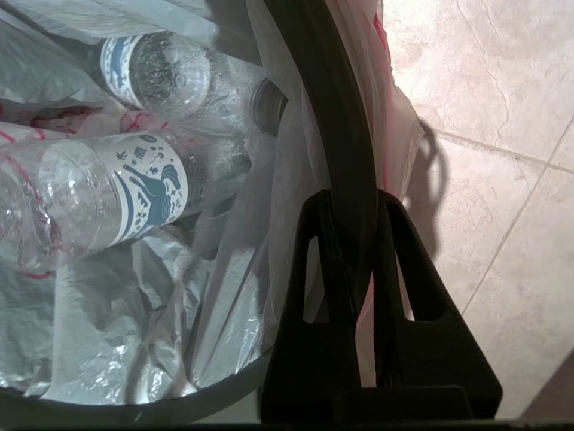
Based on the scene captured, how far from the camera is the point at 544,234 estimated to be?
1.381 ft

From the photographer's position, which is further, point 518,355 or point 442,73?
point 518,355

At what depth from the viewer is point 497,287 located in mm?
462

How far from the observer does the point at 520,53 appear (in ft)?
1.105

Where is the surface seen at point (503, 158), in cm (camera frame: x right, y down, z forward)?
(22.9, -6.0, 38.5)

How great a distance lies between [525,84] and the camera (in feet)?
1.144

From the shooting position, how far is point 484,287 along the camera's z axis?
0.463 metres

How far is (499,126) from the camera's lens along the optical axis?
370 millimetres

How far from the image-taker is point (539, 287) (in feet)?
1.496

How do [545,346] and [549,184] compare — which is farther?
[545,346]

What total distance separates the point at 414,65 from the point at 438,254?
0.725 feet

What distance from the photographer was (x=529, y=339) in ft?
1.628

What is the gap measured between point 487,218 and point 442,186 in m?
0.070

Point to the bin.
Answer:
(329, 113)

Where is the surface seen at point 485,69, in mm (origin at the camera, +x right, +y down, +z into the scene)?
(189, -139, 347)

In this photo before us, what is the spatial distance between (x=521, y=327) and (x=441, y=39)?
0.390 m

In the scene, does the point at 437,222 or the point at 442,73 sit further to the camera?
the point at 437,222

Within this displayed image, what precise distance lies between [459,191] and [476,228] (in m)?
0.055
